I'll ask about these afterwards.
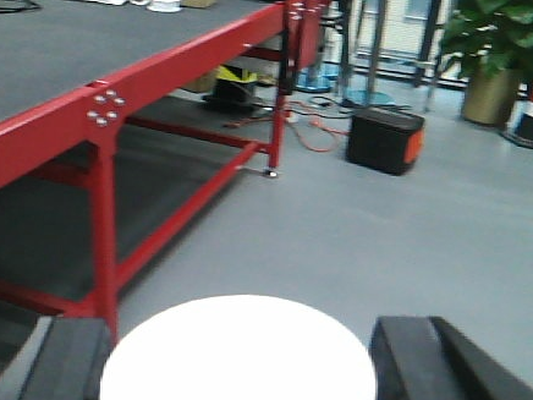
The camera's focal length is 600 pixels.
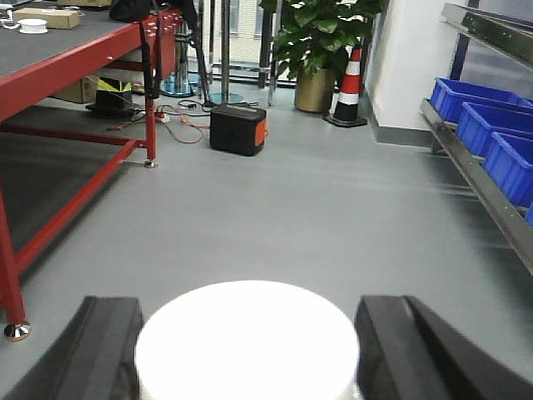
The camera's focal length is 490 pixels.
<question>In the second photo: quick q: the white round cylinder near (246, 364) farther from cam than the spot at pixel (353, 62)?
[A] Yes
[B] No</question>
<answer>B</answer>
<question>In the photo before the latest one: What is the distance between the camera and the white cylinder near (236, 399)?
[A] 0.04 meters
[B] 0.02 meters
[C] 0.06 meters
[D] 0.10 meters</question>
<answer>D</answer>
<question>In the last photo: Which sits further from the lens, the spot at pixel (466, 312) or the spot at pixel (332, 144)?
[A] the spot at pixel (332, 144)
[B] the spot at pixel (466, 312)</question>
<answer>A</answer>
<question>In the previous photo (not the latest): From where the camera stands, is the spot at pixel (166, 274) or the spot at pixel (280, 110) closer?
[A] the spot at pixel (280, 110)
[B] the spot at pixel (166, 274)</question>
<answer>B</answer>
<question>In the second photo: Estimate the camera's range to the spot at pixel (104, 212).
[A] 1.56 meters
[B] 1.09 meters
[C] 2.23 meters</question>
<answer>C</answer>
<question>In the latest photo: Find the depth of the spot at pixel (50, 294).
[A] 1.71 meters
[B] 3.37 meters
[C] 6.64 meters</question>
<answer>A</answer>
